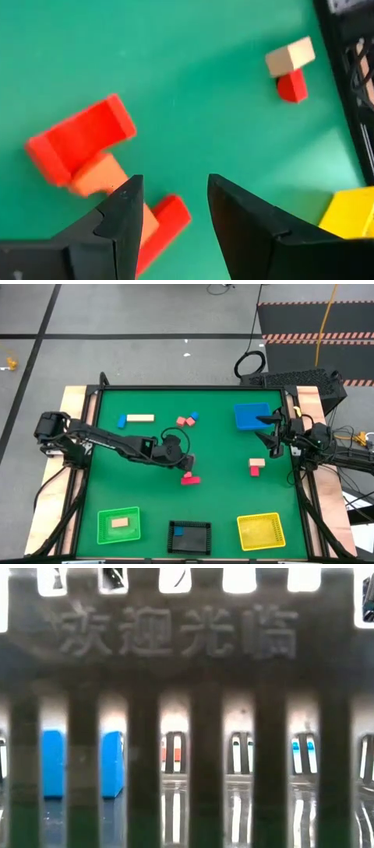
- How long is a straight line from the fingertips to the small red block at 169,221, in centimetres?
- Measured at the fingertips, my distance to the small red block at 169,221 is 9.5 cm.
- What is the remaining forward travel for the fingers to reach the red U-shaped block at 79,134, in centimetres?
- Measured along the approach axis, the fingertips are short of the red U-shaped block at 79,134 by 5.2 cm.
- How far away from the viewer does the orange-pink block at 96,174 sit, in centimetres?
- The orange-pink block at 96,174 sits 15.0 cm from the camera.
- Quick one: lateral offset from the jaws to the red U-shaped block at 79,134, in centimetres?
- Centering the tool tip on the red U-shaped block at 79,134 calls for a sideways translation of 5.5 cm left.
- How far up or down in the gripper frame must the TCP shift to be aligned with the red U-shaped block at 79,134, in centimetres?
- Measured in the wrist cam image, the red U-shaped block at 79,134's vertical distance from the end effector's aim line is 0.7 cm up.
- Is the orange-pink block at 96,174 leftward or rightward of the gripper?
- Compared with the jaws, the orange-pink block at 96,174 is off to the left.
